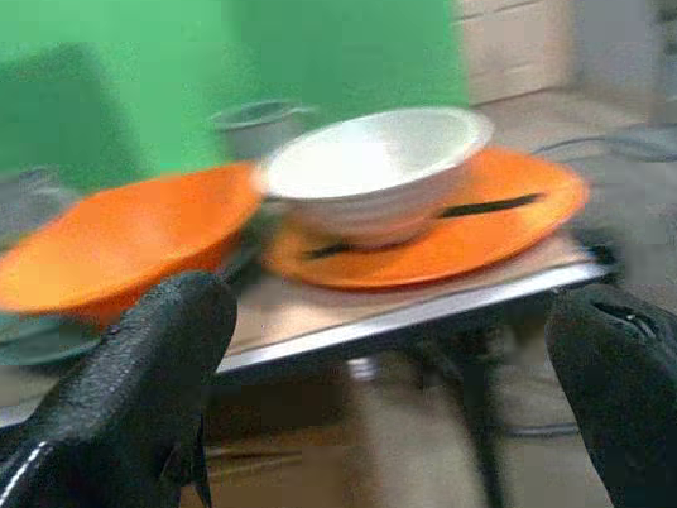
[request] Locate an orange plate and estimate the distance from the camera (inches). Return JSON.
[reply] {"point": [469, 233], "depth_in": 14.5}
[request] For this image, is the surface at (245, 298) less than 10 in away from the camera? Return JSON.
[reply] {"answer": false}
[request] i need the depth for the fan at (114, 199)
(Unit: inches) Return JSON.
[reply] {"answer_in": null}
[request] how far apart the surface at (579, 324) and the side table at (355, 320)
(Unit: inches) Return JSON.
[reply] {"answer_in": 9.8}
